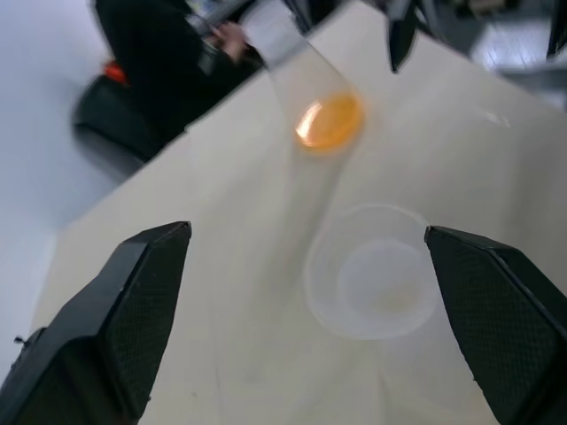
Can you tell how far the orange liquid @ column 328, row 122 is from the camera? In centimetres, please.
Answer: 46.4 centimetres from the camera.
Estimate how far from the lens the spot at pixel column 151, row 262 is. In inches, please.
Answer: Around 2.9 inches.
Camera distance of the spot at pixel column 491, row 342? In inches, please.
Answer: The spot at pixel column 491, row 342 sits about 2.8 inches away.
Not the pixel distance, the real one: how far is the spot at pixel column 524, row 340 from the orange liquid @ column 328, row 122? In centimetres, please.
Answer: About 42.7 centimetres.
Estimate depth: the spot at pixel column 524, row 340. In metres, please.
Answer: Roughly 0.063 metres.
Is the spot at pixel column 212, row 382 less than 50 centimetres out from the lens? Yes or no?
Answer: Yes.
